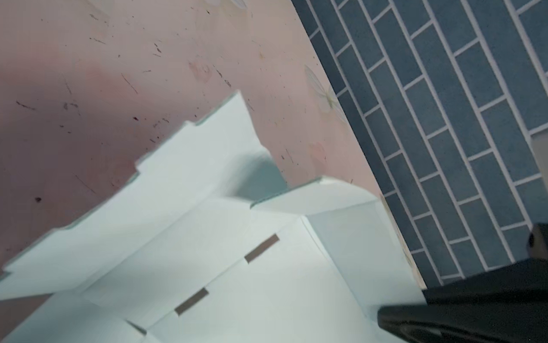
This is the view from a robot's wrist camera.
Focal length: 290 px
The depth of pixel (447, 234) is 0.555 meters.
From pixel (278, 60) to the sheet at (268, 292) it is 0.376 meters.
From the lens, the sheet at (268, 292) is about 0.152 meters away.
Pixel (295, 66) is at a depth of 0.497 meters.
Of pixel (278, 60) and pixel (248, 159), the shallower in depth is pixel (248, 159).
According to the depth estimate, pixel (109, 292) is 0.125 meters from the camera.
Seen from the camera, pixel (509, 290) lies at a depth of 0.134 meters.
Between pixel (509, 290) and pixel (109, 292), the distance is 0.188 meters.
